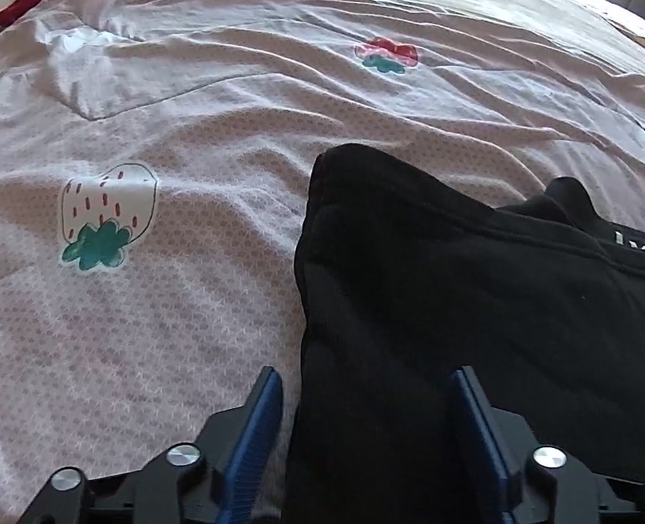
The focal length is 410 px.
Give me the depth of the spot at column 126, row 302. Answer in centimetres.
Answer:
15.8 cm
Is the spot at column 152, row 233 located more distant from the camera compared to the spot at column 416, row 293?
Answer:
Yep
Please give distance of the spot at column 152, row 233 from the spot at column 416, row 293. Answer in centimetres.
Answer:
11.9 cm
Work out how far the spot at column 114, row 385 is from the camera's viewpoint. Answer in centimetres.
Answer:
13.5 cm
